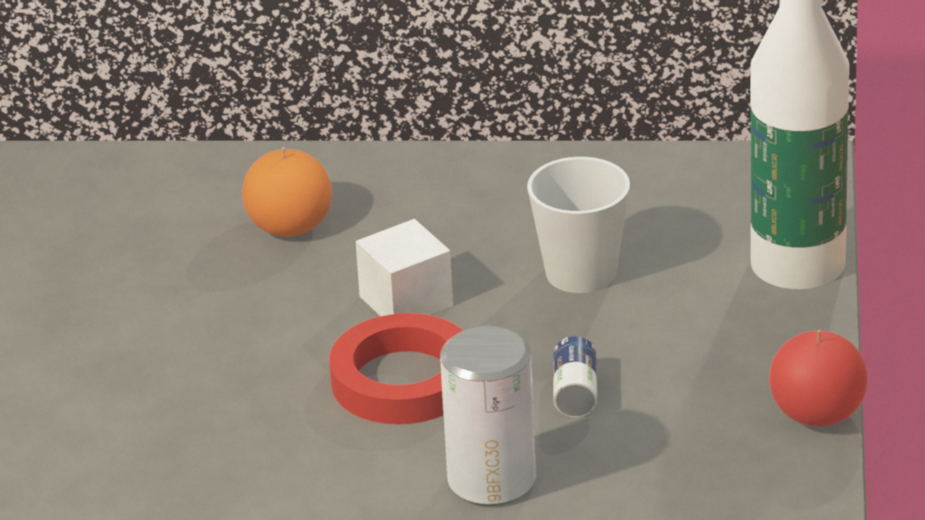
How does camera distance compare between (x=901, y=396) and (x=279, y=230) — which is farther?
(x=901, y=396)

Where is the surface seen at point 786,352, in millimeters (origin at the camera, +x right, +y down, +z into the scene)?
(243, 69, 2746)

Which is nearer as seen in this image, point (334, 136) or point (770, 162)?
point (770, 162)

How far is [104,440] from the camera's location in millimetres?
2794

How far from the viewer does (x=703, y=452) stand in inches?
108.25

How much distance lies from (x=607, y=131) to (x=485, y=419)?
33.91 inches

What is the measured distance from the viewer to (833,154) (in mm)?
2856

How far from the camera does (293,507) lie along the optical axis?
2717 mm

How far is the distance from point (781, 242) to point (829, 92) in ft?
0.466

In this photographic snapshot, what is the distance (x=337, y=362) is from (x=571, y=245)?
0.215 m

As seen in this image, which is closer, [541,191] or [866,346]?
[541,191]

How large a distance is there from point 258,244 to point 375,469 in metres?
0.322

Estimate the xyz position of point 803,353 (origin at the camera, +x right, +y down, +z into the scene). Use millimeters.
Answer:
(255, 70, 2736)

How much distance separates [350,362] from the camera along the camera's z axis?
2823mm

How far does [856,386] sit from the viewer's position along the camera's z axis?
8.980 feet

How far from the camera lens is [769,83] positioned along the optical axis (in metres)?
2.821

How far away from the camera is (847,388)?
2.731 meters
